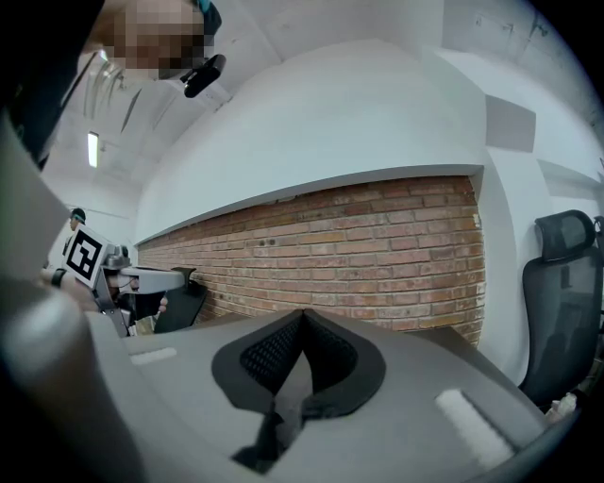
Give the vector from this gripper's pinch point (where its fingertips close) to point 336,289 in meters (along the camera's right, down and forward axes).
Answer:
(0.152, 0.164, 0.481)

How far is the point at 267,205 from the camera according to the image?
0.792 m

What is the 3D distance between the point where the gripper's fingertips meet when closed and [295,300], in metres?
0.599

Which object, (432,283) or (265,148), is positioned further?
(265,148)

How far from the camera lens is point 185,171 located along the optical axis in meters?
1.118

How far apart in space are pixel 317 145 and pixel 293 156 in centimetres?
11.8

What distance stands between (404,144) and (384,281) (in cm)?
54.8

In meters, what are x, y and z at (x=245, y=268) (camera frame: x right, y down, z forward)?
(-0.337, 0.174, 0.799)

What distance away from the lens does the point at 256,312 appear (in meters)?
0.728

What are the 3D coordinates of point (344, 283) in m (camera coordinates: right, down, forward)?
(0.179, 0.189, 0.578)

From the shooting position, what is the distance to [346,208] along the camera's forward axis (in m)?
0.619

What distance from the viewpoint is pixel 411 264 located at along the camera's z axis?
0.479m

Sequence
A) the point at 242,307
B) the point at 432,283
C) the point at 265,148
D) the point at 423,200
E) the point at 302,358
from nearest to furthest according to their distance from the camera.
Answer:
the point at 302,358 < the point at 432,283 < the point at 423,200 < the point at 265,148 < the point at 242,307

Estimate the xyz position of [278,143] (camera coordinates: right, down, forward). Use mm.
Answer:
(-125, -495, 653)

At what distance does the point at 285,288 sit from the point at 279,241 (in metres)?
0.237

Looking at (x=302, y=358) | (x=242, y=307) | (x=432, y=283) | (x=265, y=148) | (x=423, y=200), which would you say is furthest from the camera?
(x=242, y=307)

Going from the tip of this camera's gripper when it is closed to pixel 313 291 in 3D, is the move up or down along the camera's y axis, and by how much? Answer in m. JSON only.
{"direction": "down", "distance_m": 0.185}

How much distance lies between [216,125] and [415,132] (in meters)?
1.556

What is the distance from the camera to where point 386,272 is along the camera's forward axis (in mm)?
517

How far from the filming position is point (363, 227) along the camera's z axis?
1.900 feet

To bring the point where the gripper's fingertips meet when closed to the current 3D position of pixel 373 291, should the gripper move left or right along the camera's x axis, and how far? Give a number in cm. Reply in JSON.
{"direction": "right", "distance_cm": 29.4}

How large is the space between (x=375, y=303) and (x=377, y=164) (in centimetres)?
54.2

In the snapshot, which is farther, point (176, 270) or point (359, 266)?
point (176, 270)

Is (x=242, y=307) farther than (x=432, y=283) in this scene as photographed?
Yes

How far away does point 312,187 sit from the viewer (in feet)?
1.964

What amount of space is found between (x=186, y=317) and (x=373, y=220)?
1241 millimetres

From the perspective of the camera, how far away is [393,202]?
54.0 centimetres
